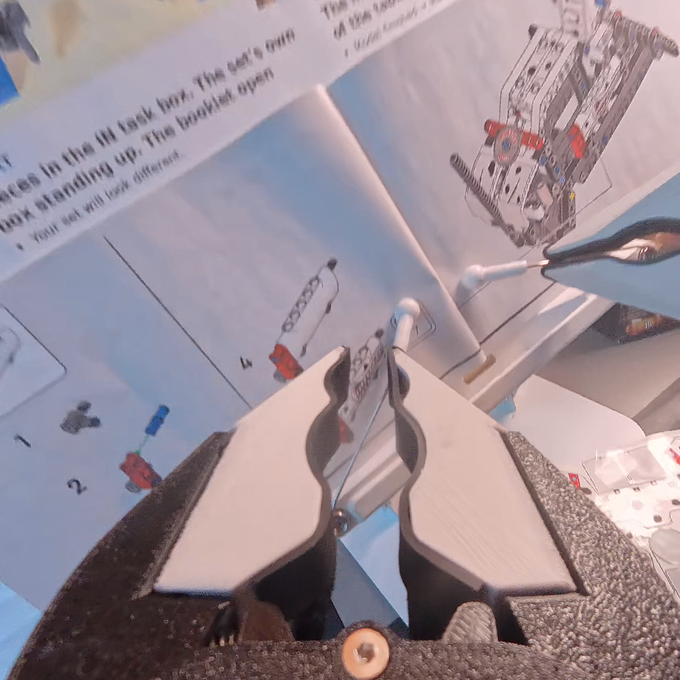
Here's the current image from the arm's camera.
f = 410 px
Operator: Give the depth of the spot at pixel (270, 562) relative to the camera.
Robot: 63 millimetres
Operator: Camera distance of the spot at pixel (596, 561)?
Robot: 59 millimetres
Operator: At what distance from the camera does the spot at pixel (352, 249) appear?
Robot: 168 millimetres
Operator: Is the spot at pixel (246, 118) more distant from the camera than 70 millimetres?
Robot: yes
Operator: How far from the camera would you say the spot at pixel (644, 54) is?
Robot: 204 millimetres
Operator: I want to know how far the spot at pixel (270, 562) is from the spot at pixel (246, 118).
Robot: 151 millimetres
